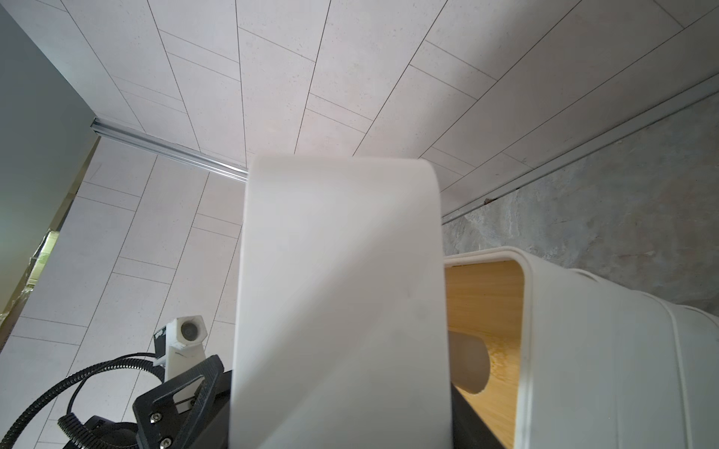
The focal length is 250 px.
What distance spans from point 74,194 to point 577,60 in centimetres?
101.6

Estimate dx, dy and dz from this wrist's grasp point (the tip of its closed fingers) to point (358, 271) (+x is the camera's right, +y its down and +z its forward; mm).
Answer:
(2, -42, -30)

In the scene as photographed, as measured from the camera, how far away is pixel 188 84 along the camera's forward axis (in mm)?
485

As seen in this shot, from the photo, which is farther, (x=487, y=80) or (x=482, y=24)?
(x=487, y=80)

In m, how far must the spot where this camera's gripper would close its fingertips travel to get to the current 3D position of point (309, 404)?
0.038

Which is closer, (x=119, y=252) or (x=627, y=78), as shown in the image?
(x=627, y=78)

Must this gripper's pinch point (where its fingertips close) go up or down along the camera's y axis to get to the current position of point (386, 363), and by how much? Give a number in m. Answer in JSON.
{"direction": "up", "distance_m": 0.021}

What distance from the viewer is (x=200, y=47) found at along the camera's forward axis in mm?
410

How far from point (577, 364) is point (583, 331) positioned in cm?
1.6

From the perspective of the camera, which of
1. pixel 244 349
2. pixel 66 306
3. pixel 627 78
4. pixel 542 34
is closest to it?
pixel 244 349

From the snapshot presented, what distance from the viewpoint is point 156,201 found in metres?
0.672

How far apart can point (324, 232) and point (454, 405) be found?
0.179 ft

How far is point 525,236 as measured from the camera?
0.491 meters

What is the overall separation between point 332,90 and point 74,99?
0.604 metres

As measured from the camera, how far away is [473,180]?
56.5cm

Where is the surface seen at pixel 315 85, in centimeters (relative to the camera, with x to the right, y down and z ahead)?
(-5.6, -24.6, 43.3)

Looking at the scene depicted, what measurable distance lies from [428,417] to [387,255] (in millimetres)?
39

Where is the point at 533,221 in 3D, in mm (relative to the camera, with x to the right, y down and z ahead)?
(355, -29, 481)

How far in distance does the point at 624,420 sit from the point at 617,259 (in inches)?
13.12

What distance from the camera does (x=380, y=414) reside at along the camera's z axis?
0.062 meters

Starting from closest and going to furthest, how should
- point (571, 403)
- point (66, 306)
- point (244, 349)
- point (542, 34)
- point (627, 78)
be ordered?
1. point (244, 349)
2. point (571, 403)
3. point (542, 34)
4. point (627, 78)
5. point (66, 306)

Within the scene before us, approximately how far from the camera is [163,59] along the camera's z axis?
1.453 ft

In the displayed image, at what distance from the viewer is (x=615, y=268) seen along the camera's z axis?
35.1 cm

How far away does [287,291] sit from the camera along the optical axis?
63 mm

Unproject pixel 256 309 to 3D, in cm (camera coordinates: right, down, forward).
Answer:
(-2.3, 1.7, 6.2)

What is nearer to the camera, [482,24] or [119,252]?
[482,24]

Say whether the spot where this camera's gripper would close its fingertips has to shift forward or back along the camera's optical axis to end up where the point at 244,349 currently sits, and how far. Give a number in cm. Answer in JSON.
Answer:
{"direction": "back", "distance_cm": 3.4}
